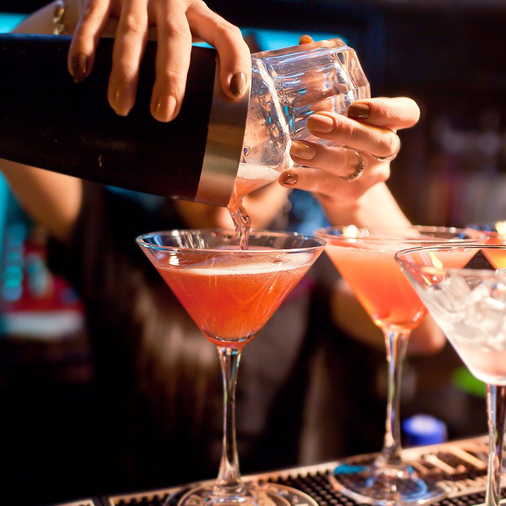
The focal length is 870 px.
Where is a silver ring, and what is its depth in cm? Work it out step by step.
Location: (358, 170)
Opposite edges: (351, 180), (359, 152)
Apparent span = √((359 - 351)² + (180 - 152)²) = 29 px
Actual span ≈ 1.7 cm
Distance = focal length · actual span / apparent span = 870 · 1.7 / 29 = 51.0 cm
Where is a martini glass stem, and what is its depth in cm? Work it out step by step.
Location: (229, 440)
Opposite edges: (229, 347), (229, 496)
Apparent span = 496 - 347 = 149 px
Actual span ≈ 8.8 cm
Distance = focal length · actual span / apparent span = 870 · 8.8 / 149 = 51.4 cm
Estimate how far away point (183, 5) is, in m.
0.464
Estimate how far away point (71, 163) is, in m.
0.474
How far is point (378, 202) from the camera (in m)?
0.679
